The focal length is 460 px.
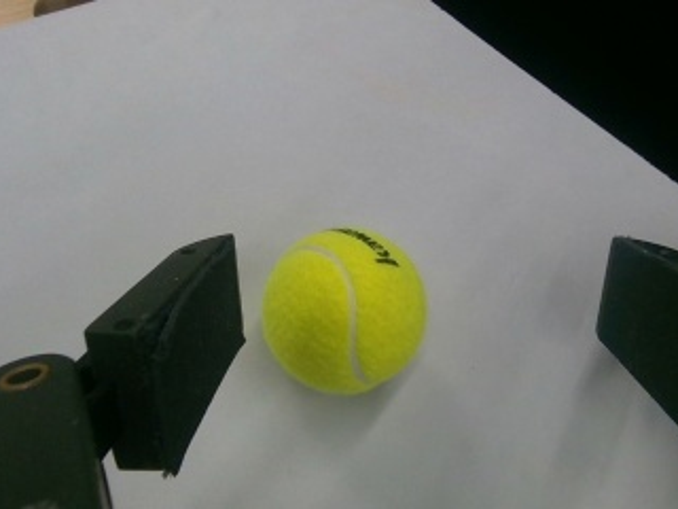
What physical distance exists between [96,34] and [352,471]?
0.277m

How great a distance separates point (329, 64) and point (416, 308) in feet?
0.711

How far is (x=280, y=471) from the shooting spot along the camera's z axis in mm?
184

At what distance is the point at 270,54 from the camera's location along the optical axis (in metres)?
0.310

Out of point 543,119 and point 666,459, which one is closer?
point 666,459

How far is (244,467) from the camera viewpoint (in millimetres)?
182

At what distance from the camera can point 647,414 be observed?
24.3 centimetres

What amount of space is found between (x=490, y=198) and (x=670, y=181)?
0.190 m

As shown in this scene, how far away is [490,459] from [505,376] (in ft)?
0.142

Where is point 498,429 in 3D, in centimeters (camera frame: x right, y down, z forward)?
(7.8, 8.5, 21.7)

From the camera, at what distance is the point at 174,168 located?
24.5 centimetres

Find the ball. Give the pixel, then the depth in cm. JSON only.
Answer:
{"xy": [346, 310], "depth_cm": 15.9}

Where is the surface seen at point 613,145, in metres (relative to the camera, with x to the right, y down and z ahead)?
(0.229, -0.091, 0.366)

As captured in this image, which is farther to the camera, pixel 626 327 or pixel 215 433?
pixel 215 433

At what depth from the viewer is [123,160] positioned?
240 millimetres

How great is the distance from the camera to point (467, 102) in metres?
0.342

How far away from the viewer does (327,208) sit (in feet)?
0.847

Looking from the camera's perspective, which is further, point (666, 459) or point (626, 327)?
point (666, 459)
